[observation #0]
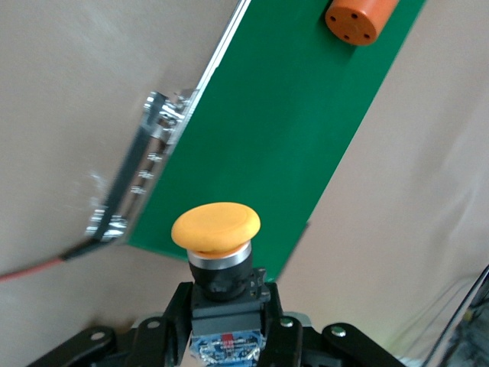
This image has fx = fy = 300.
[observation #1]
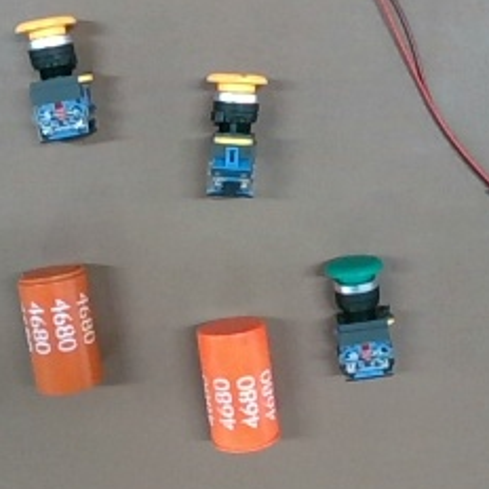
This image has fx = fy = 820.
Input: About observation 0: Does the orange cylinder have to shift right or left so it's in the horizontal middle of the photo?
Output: Left.
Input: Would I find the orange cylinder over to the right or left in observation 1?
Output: Left.
